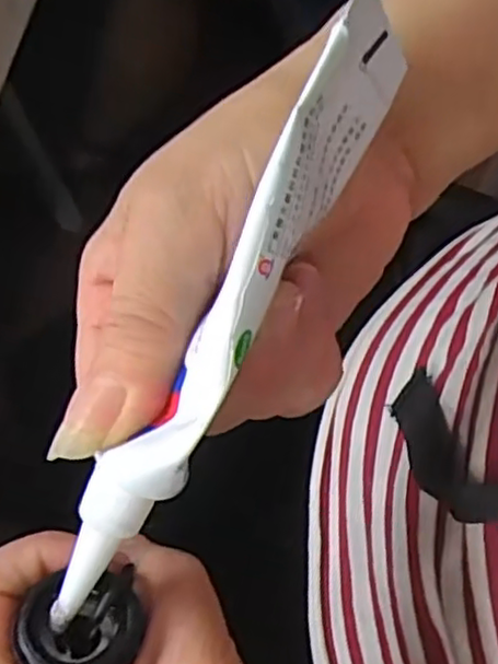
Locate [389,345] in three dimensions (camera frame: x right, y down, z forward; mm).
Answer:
(65, 6, 336)

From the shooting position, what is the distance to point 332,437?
0.334 meters

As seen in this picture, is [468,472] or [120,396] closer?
[120,396]

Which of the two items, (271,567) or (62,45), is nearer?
(271,567)

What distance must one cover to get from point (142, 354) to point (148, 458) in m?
0.023

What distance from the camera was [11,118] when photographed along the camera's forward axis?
843 millimetres

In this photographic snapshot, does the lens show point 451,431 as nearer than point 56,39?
Yes

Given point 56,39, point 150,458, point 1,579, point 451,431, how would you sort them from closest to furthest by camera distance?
point 150,458, point 1,579, point 451,431, point 56,39

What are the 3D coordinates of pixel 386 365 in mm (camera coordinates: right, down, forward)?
(62, 15, 328)

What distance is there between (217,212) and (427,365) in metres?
0.172

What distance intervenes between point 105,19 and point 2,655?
2.013 ft

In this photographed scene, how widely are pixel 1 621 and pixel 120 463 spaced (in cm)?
5.2

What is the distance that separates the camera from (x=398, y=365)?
322mm

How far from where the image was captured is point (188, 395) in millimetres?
149

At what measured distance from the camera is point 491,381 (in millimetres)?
248

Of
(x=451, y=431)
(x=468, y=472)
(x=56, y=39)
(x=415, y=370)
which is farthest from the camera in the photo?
(x=56, y=39)

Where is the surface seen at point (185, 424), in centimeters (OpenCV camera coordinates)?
(-1.3, 1.9, 14.7)

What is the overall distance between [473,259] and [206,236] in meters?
0.212

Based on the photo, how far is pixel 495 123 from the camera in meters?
0.217

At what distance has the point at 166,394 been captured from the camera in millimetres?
160

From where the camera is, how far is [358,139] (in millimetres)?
162

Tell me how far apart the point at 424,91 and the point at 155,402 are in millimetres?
108

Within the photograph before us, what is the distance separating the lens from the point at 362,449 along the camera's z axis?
0.316 meters
